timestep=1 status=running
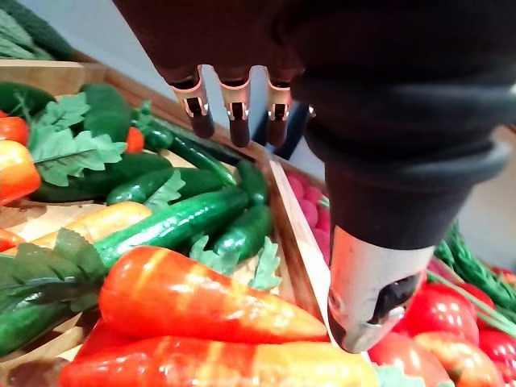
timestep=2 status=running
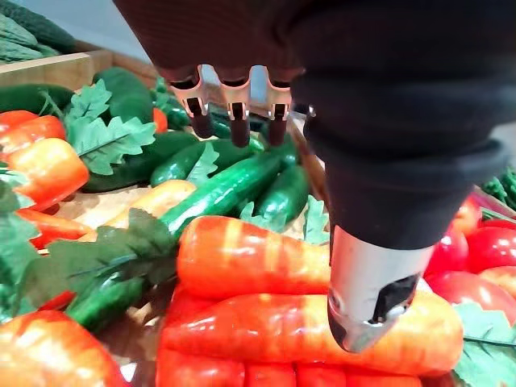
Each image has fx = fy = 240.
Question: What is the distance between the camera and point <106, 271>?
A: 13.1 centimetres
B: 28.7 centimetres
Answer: A: 13.1 centimetres

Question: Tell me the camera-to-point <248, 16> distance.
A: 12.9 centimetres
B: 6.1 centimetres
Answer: B: 6.1 centimetres

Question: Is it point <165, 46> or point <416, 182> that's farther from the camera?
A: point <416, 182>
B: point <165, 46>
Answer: B: point <165, 46>

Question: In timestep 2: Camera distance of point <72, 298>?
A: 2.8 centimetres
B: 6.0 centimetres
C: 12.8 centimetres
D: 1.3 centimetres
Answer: C: 12.8 centimetres

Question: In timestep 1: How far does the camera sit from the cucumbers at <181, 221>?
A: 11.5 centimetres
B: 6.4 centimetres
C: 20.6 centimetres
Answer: C: 20.6 centimetres

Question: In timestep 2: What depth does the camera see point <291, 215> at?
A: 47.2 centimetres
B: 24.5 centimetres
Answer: B: 24.5 centimetres

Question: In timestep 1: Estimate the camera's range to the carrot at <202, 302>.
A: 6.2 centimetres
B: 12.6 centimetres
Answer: B: 12.6 centimetres

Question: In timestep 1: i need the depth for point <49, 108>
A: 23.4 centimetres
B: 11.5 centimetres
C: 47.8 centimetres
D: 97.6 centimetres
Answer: A: 23.4 centimetres

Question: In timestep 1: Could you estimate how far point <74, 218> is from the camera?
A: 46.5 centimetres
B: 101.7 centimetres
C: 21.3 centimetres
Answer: C: 21.3 centimetres

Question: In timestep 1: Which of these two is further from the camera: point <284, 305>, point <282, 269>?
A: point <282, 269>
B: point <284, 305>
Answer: A: point <282, 269>

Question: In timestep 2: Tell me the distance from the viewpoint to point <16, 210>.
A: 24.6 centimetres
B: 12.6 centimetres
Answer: B: 12.6 centimetres

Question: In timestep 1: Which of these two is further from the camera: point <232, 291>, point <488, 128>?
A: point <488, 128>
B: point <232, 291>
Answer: B: point <232, 291>

